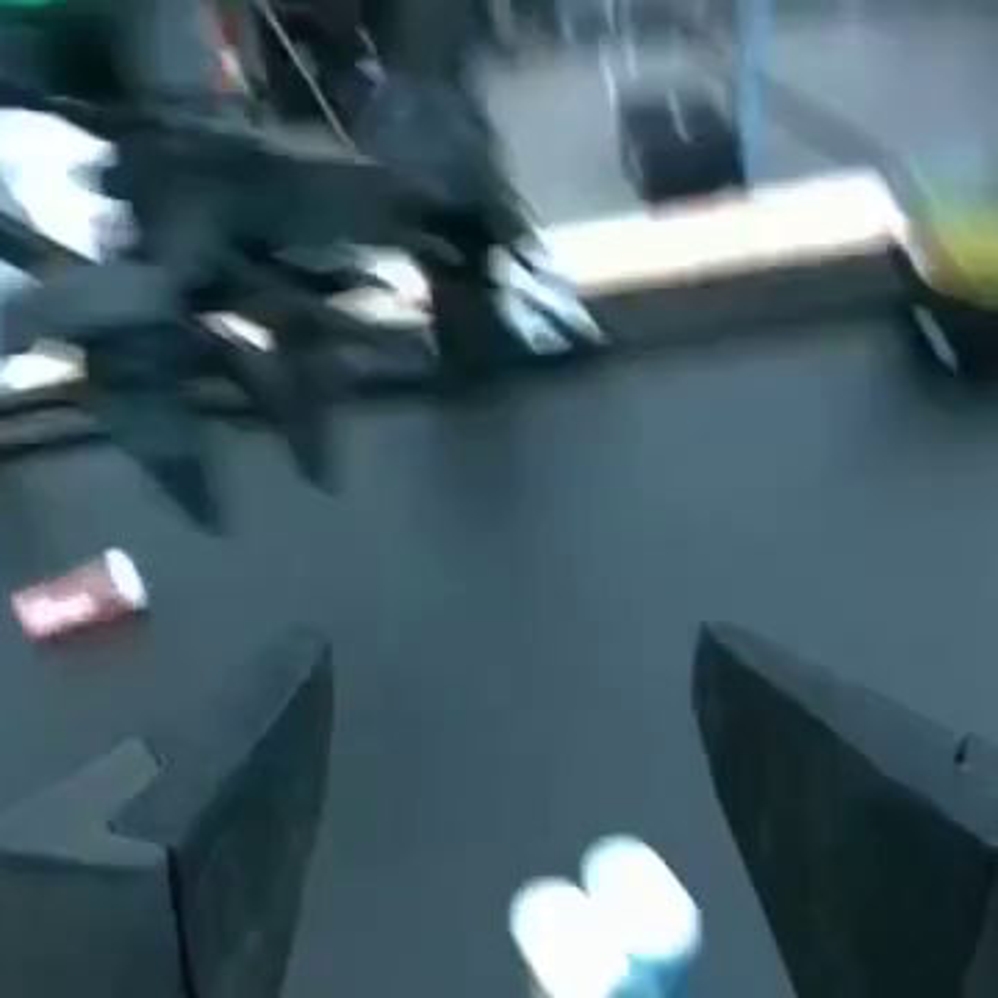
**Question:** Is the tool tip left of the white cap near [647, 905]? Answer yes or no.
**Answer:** Yes.

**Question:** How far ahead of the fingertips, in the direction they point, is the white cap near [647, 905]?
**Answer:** Roughly 11.8 cm.

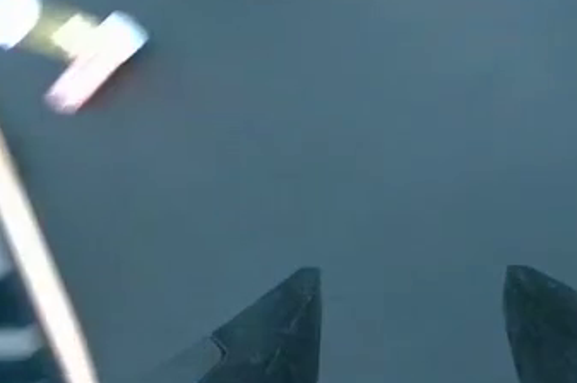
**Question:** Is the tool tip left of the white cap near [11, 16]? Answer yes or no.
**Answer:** No.

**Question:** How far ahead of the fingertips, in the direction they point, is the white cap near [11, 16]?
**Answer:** Roughly 25.1 cm.

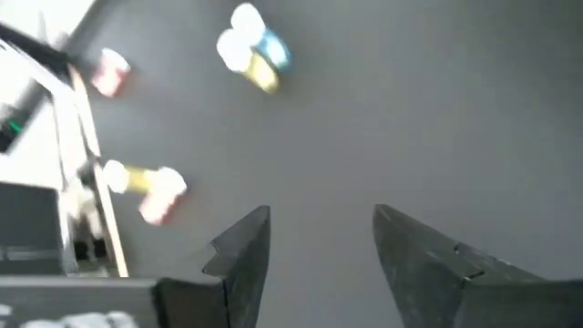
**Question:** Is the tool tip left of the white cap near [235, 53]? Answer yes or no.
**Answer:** No.

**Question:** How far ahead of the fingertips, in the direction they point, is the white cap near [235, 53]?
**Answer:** Roughly 19.9 cm.

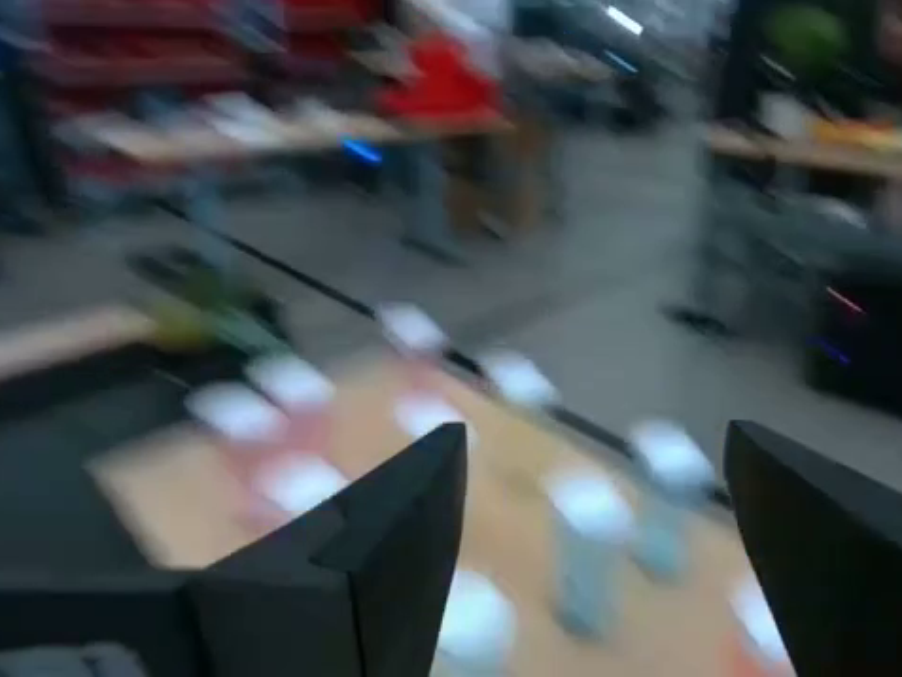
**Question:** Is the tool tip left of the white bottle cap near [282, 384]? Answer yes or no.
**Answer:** No.

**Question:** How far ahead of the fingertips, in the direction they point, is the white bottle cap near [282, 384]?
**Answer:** Roughly 23.9 cm.

